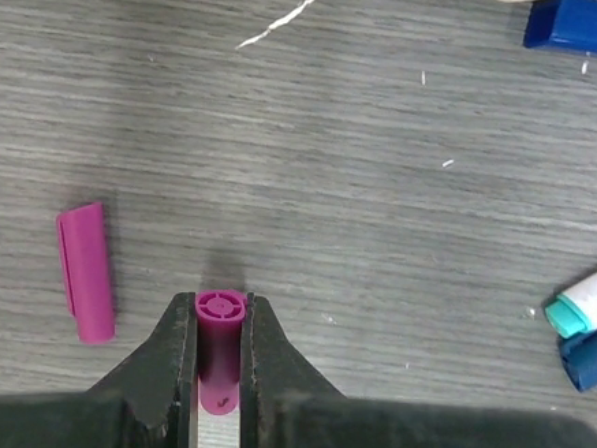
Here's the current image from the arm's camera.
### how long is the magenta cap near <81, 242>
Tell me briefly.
The longest measurement of the magenta cap near <81, 242> is around 41 mm.

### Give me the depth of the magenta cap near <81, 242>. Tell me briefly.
In camera coordinates, the magenta cap near <81, 242> has a depth of 150 mm.

